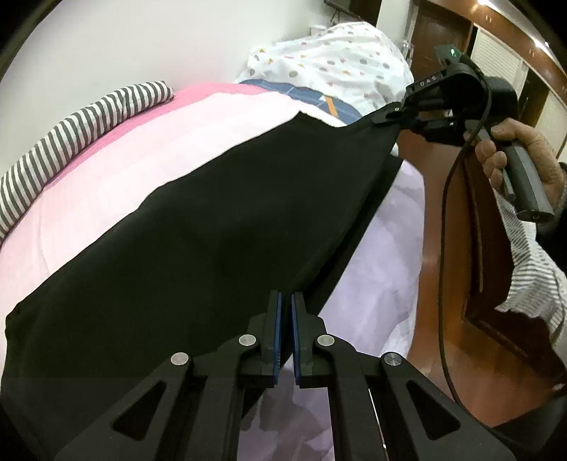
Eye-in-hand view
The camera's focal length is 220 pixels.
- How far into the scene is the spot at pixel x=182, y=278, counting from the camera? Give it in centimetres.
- Maybe 13.7 cm.
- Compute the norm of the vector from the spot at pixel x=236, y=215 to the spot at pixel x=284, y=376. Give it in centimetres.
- I get 12.5 cm.
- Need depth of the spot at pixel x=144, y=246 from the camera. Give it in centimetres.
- The spot at pixel x=144, y=246 sits about 13.8 cm away.
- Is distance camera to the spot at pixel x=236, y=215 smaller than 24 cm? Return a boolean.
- True
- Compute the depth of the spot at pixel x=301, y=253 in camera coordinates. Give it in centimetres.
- 16.0 cm from the camera.
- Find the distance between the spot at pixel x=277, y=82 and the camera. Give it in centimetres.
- Roughly 56.3 cm.
